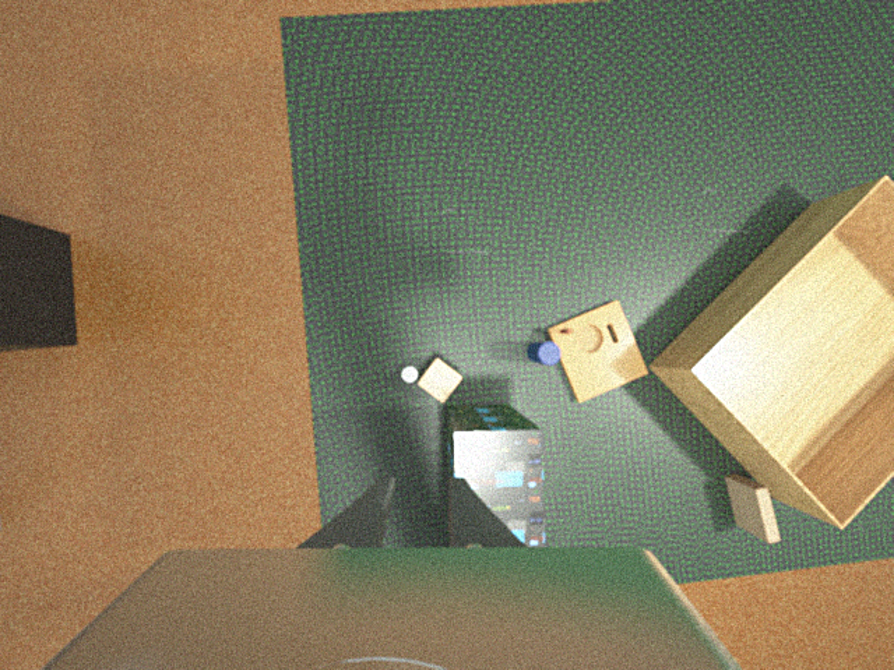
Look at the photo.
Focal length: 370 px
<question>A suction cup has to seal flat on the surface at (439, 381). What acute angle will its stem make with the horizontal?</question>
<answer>90 deg.</answer>
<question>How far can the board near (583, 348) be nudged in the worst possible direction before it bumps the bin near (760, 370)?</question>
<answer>1 centimetre.</answer>
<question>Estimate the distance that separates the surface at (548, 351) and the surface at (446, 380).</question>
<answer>13 centimetres.</answer>
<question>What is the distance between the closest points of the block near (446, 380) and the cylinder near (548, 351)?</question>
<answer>10 centimetres.</answer>
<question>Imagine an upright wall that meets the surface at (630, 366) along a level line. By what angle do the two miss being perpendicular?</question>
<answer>0 deg.</answer>
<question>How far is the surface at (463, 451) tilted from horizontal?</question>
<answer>1 deg.</answer>
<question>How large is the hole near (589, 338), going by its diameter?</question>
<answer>4 centimetres.</answer>
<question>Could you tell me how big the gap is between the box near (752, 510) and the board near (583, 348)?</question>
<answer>19 centimetres.</answer>
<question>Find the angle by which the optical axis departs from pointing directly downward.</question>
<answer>3 deg.</answer>
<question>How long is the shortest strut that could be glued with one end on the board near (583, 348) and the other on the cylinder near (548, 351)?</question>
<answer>1 centimetre.</answer>
